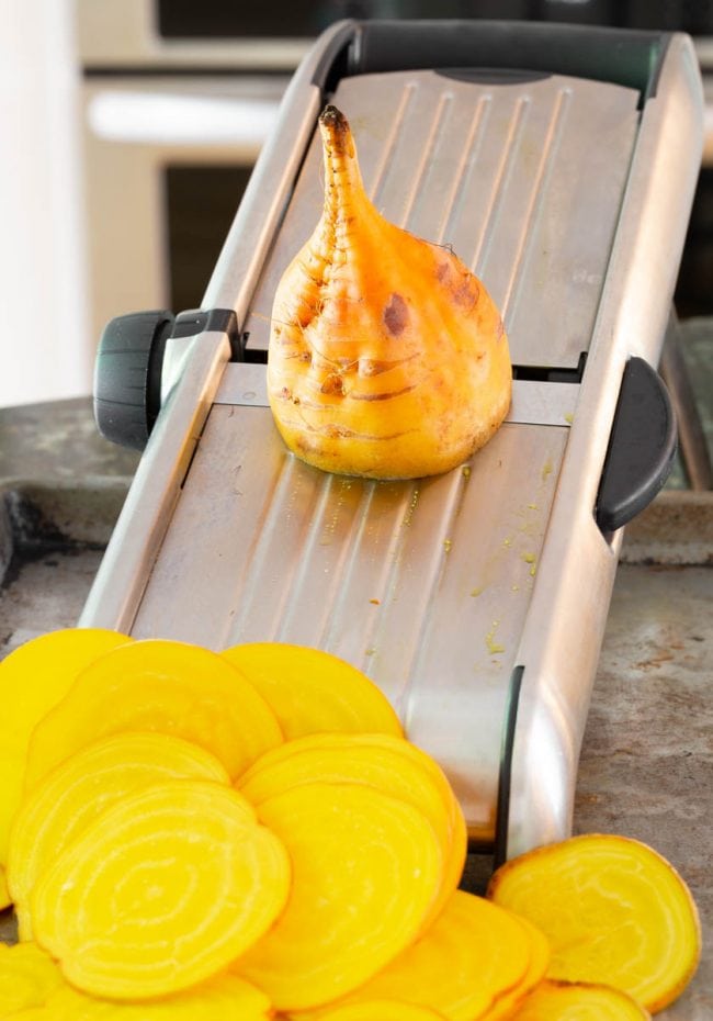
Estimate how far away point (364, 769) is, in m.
0.653
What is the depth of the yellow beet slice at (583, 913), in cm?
65.8
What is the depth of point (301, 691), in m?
0.678
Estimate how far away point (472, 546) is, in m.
0.749
